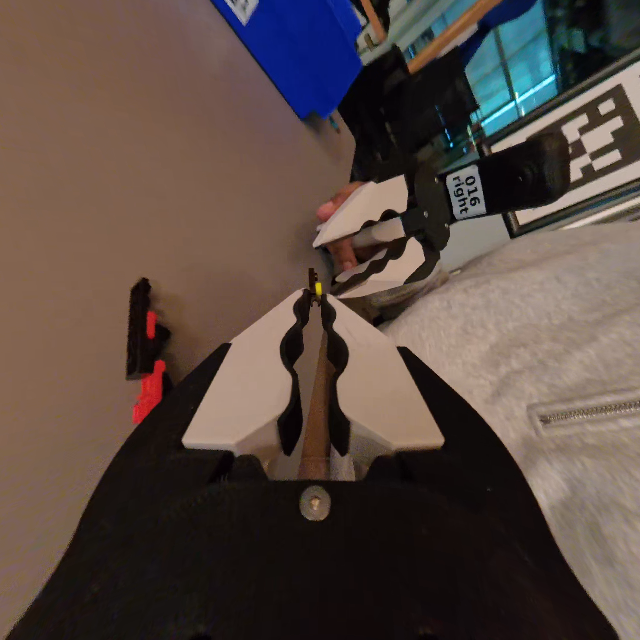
Guess how far the spot at pixel [409, 9] is from the lens.
[A] 1495.4 centimeters
[B] 807.6 centimeters
[C] 436.1 centimeters
[D] 235.5 centimeters

C

What depth does the camera see the spot at pixel [583, 118] at?
[A] 11.2 centimeters
[B] 54.1 centimeters
[C] 24.6 centimeters

B

distance camera the spot at pixel [206, 73]
[A] 25.3 centimeters
[B] 42.1 centimeters

A

From the camera's point of view, how much farther is the spot at pixel [512, 256] than the spot at pixel [633, 350]?
[A] 11.7 centimeters
[B] 3.2 centimeters
[C] 1.7 centimeters
[D] 6.1 centimeters

A

distance camera the spot at pixel [560, 151]
[A] 17.3 centimeters
[B] 9.2 centimeters
[C] 32.5 centimeters

A

Say the depth of the spot at pixel [21, 308].
[A] 10.9 centimeters
[B] 5.8 centimeters

A

Please determine how far apart the spot at pixel [512, 256] and the spot at pixel [206, 73] are.
[A] 37.1 centimeters
[B] 54.6 centimeters

A

